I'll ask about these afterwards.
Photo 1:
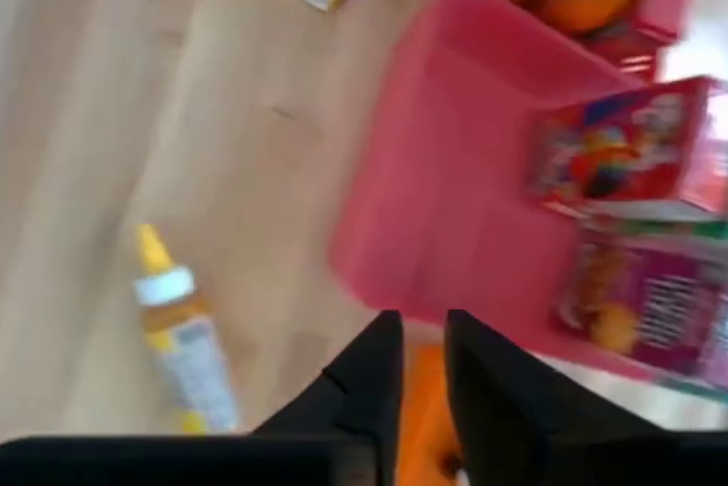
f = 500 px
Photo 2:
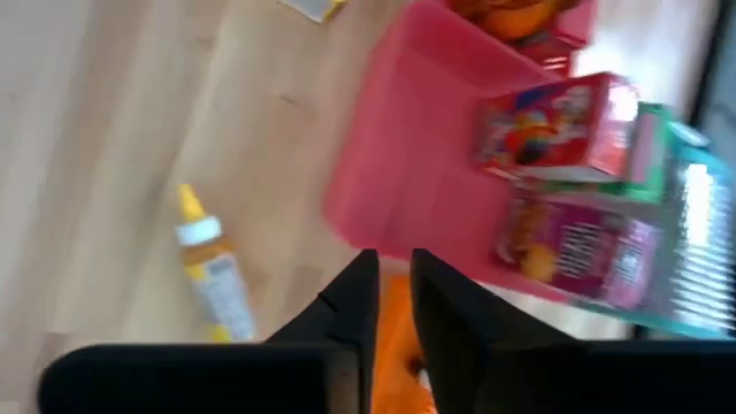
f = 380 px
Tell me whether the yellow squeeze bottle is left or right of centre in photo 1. left
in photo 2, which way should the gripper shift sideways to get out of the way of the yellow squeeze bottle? right
